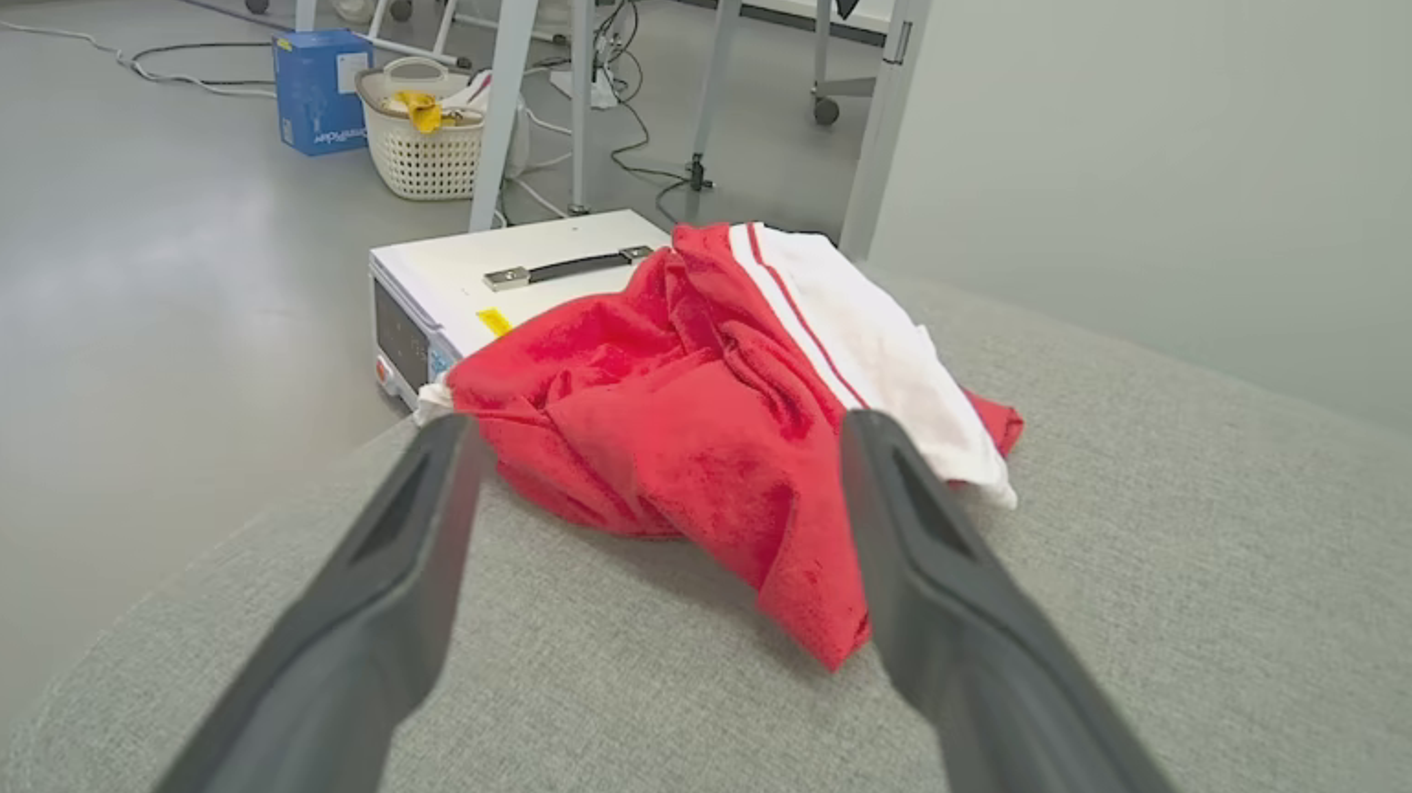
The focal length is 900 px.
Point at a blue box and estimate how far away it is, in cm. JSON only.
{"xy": [320, 57], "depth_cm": 139.4}
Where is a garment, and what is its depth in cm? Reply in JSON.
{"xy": [663, 397], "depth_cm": 27.2}
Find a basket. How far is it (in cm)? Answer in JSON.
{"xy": [426, 164], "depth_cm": 128.5}
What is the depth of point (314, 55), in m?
1.387
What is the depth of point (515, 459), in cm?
29.6
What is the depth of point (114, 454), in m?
0.836
